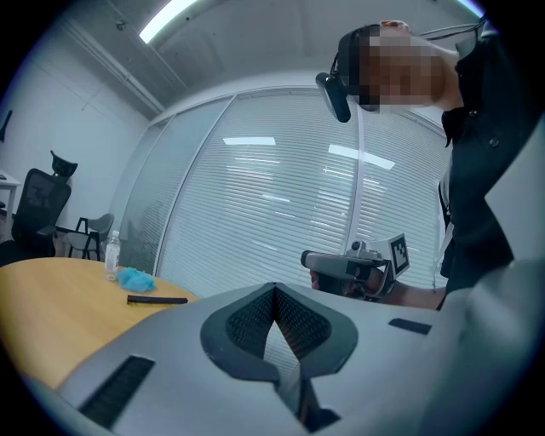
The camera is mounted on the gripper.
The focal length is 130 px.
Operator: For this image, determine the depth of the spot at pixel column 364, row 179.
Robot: around 21.5in
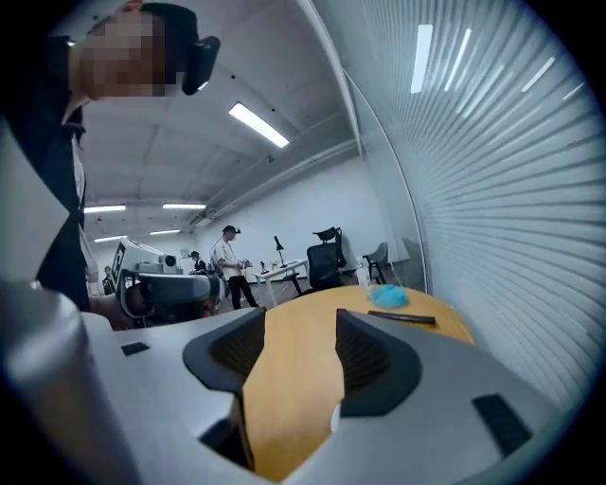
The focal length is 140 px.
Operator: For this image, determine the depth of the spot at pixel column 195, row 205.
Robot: around 126.6in
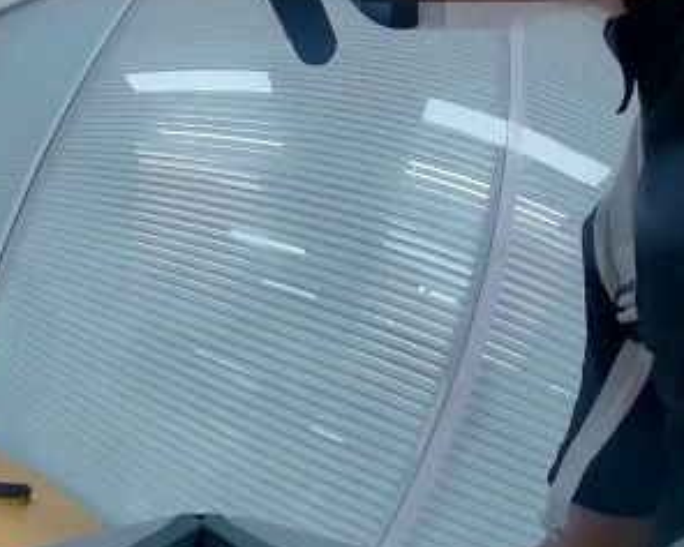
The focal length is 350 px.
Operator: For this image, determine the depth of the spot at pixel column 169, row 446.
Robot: around 21.0in
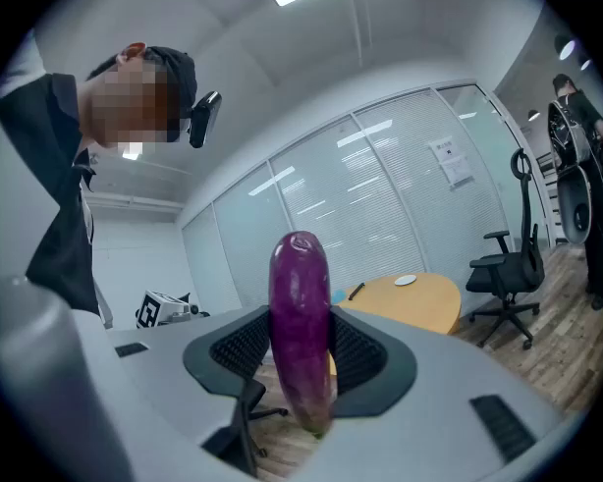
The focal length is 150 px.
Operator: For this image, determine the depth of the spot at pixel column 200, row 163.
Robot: around 83.1in
